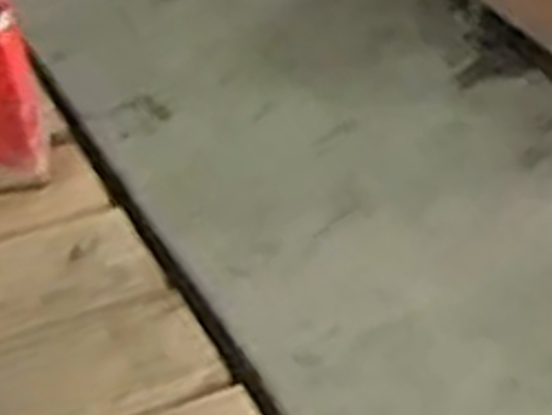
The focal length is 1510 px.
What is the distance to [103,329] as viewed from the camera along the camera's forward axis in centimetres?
84.8

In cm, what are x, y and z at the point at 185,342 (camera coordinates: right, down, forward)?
(-4.9, 7.4, 82.9)

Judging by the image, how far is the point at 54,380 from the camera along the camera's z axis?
2.671 feet

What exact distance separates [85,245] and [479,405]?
971mm

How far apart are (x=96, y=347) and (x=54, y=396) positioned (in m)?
0.044

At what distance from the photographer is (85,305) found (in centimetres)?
86.7

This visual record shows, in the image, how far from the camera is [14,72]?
980 mm

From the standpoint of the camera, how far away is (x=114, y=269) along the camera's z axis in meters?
0.892

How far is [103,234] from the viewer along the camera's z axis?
92.5 cm

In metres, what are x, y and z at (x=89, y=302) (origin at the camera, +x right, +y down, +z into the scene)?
(-0.104, 0.054, 0.867)

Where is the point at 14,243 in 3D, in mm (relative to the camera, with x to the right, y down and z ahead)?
(-154, 22, 924)

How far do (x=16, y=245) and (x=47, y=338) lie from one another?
93 mm

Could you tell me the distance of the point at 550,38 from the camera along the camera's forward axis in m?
2.494

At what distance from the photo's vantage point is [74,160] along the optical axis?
3.270ft

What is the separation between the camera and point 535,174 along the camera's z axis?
2293mm

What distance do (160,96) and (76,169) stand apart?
1.526m
